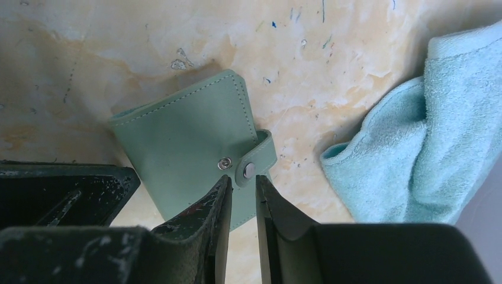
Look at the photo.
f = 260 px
What lateral offset separates the light blue towel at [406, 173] from the gripper's fingertips, in mm? Positive means right. Answer: 159
Tell me the distance between the camera and the light blue towel. Answer in mm. Answer: 252
